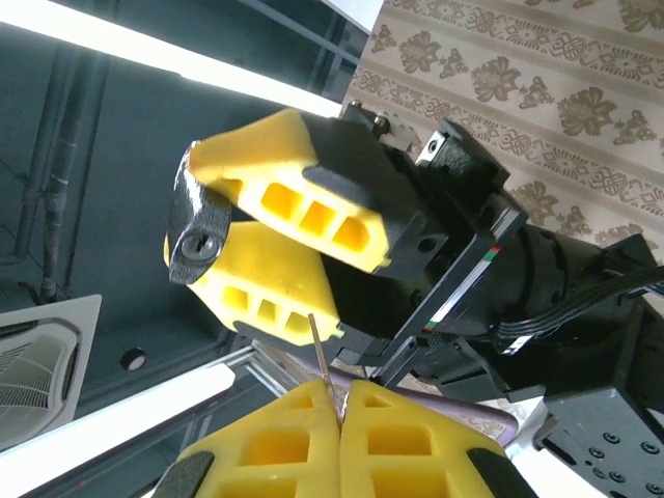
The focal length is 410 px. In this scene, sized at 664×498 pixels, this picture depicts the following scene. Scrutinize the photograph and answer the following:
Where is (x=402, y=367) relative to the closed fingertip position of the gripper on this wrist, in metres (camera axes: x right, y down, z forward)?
(0.026, 0.012, 0.070)

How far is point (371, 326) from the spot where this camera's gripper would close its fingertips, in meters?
0.056

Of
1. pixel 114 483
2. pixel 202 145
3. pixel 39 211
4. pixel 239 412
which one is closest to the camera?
pixel 202 145

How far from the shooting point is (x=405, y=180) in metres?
0.130

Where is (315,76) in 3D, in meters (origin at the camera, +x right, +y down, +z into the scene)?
(-0.141, -1.270, 2.974)

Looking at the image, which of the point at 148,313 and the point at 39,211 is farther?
the point at 148,313

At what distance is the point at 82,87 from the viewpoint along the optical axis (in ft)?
5.227

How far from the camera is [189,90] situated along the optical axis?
2.620 meters

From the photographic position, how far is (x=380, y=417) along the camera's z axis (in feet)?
0.240

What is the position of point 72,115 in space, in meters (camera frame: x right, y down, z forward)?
(-1.063, -0.538, 1.620)

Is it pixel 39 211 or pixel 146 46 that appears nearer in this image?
pixel 146 46

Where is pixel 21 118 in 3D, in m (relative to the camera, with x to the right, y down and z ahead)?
(-1.430, -0.592, 1.825)

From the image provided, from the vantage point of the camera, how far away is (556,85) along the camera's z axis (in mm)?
572

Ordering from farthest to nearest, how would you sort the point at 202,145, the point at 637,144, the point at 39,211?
the point at 39,211, the point at 637,144, the point at 202,145

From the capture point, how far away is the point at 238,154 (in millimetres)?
120

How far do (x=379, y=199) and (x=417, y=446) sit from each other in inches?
2.56

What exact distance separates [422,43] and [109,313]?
3.131m

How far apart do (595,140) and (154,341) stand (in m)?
3.464

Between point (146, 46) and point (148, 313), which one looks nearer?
point (146, 46)

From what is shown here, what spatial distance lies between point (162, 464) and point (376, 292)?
4.368m

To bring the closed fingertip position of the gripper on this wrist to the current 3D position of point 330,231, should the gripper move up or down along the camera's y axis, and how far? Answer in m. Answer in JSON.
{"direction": "up", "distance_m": 0.041}

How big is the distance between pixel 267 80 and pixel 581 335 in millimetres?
2049

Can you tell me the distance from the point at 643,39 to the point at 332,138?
0.605 meters

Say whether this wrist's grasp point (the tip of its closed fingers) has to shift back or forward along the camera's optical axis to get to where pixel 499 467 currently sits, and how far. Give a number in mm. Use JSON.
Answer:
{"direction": "back", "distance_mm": 34}

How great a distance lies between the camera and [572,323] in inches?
7.04

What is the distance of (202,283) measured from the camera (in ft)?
0.450

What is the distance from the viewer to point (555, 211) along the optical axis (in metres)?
0.591
